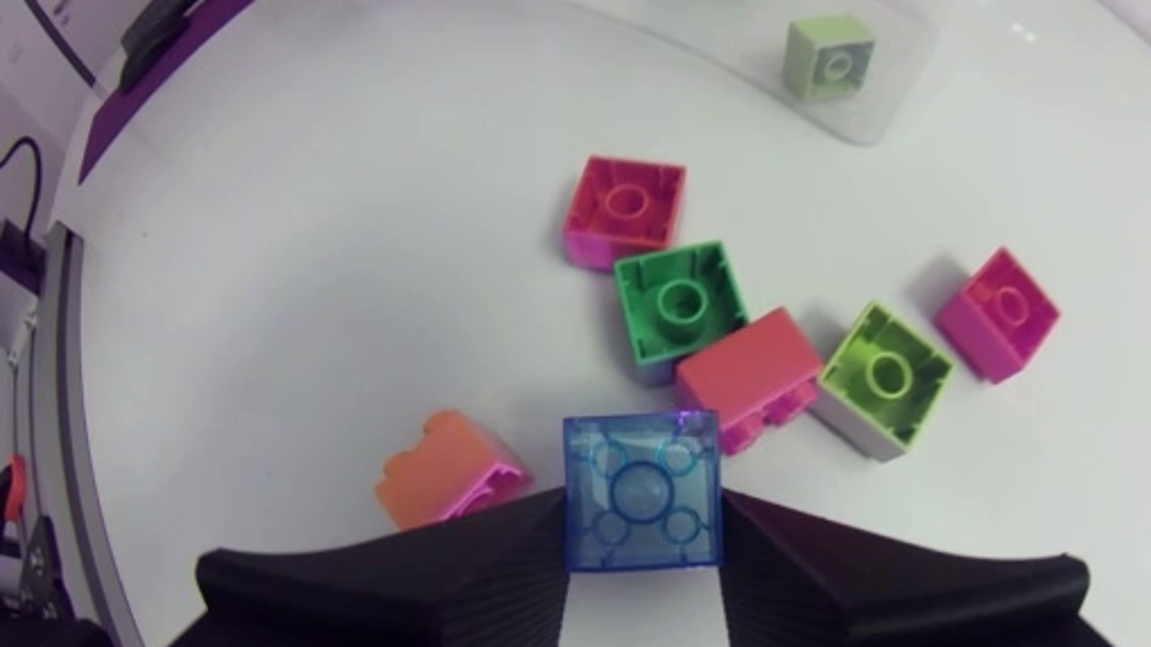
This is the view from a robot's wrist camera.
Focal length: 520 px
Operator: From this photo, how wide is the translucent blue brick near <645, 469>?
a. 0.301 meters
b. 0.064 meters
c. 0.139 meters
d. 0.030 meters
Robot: d
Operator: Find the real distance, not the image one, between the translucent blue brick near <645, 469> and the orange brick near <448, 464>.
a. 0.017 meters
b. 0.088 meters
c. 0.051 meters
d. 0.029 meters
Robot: c
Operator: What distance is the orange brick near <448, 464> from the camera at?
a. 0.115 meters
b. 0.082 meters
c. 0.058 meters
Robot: a
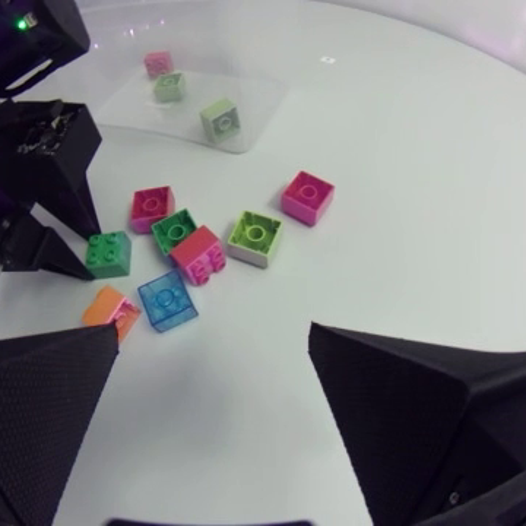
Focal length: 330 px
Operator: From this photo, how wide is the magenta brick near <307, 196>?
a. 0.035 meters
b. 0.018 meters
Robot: a
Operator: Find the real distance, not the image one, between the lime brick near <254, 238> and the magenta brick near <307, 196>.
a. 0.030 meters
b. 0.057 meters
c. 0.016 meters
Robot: b
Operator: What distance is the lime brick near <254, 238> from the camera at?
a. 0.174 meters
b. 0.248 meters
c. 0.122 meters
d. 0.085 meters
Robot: b
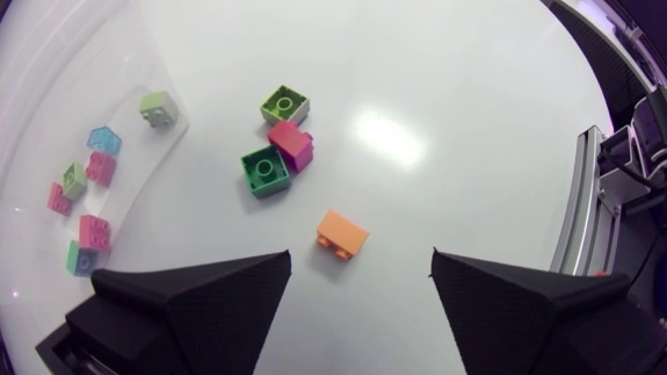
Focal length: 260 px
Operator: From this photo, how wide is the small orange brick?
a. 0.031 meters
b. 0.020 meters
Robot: a
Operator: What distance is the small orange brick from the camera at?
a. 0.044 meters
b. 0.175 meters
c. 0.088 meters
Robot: b
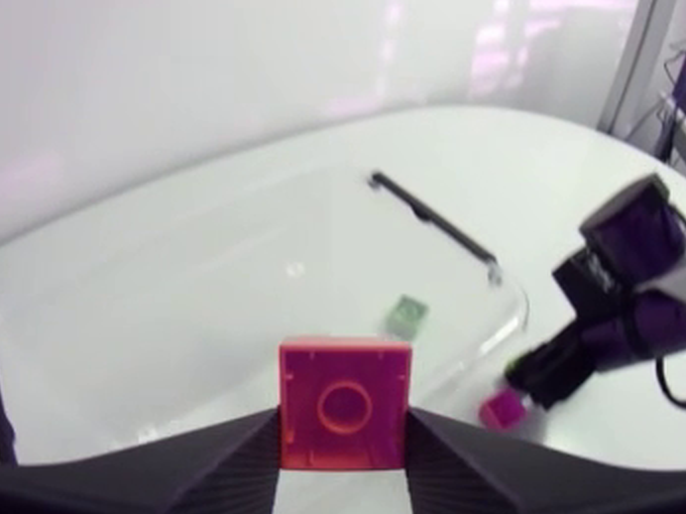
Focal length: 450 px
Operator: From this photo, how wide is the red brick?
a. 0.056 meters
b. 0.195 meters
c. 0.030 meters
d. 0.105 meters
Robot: c
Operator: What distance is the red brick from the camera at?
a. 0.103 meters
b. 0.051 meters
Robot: a
